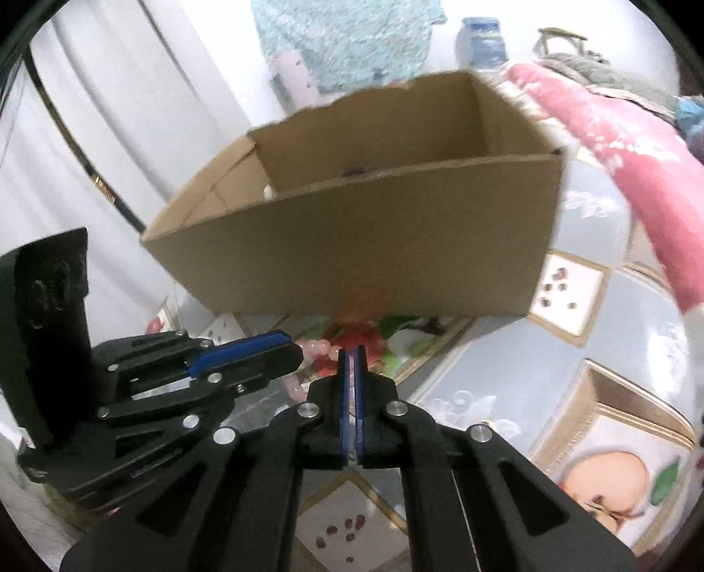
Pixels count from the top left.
[INFO] depth reading for point (x=547, y=348): 131 mm
[INFO] point (x=227, y=104) depth beyond point (x=327, y=290): 1114 mm
[INFO] point (x=460, y=72) behind point (x=555, y=430) (depth): 90 mm
[INFO] nearer to lens (point (x=548, y=396) / point (x=305, y=388)): Point (x=548, y=396)
